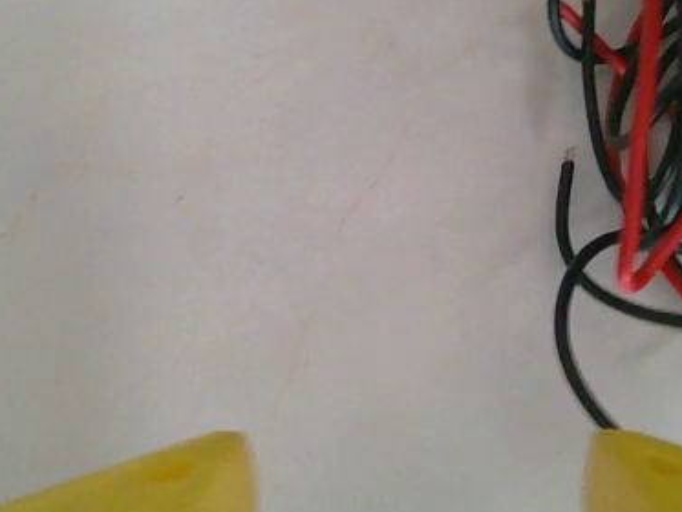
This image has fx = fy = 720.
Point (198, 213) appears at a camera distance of 20cm.
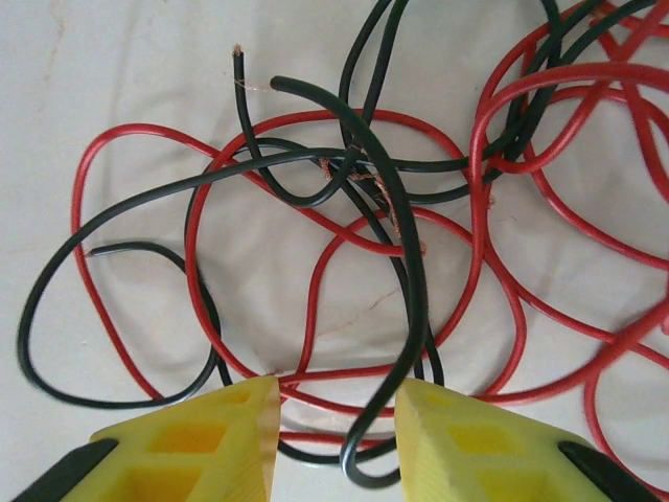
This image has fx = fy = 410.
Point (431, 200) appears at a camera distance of 13cm.
